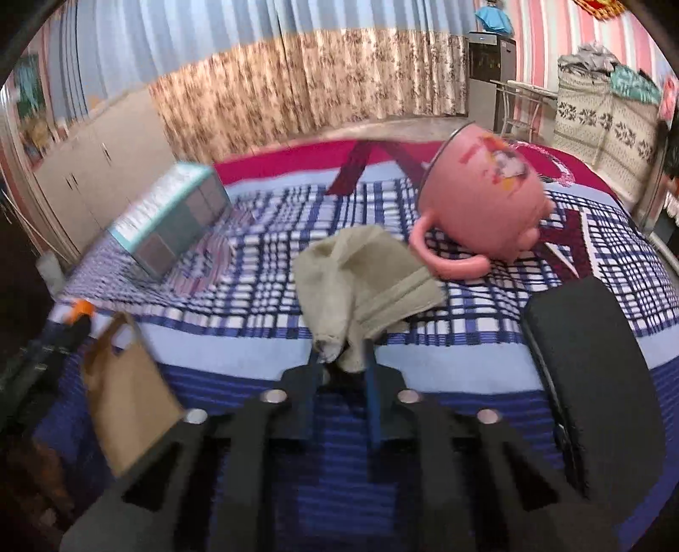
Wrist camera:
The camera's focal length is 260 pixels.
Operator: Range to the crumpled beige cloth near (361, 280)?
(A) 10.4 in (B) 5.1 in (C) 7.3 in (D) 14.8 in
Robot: B
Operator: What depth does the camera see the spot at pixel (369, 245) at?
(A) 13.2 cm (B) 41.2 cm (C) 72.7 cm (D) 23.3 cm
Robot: A
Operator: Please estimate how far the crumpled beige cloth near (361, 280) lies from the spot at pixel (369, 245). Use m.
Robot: 0.019 m
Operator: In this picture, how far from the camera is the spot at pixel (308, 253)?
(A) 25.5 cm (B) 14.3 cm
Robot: B
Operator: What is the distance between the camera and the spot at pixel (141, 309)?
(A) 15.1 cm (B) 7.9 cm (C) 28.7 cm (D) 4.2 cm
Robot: A
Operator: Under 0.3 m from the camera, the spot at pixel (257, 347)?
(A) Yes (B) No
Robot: A
